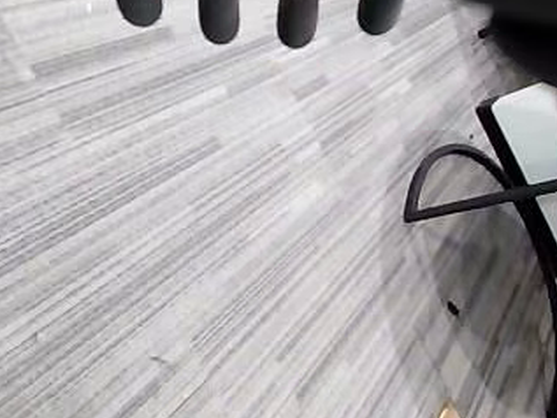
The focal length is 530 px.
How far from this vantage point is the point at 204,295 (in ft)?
2.287

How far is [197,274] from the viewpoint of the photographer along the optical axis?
0.694m

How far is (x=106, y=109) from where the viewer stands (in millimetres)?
645

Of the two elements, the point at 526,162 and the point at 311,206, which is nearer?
the point at 311,206

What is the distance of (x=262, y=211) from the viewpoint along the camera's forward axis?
0.795 meters

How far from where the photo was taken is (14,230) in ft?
1.801

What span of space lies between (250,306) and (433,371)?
44.4 centimetres

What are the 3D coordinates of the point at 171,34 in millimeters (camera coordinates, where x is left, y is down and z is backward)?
(154, -251, -739)

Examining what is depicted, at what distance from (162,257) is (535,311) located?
3.478 ft

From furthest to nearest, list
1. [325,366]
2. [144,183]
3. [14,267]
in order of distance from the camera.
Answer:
[325,366]
[144,183]
[14,267]

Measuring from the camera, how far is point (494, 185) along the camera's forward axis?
4.434 ft

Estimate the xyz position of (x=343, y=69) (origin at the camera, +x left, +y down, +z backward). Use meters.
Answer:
(-0.126, -0.271, -1.006)

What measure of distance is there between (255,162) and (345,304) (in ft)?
0.904

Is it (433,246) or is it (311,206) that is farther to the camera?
(433,246)

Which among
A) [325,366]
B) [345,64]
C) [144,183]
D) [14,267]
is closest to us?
[14,267]

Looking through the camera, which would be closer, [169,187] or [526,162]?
[169,187]

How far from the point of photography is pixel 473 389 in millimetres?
1087

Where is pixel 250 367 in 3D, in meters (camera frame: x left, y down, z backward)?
(0.037, 0.208, -0.726)

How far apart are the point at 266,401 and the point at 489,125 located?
102.1 cm

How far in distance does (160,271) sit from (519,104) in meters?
1.098

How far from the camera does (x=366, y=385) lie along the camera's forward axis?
87.2 centimetres

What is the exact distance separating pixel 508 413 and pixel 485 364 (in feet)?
0.392

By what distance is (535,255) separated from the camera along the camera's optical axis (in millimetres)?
1427
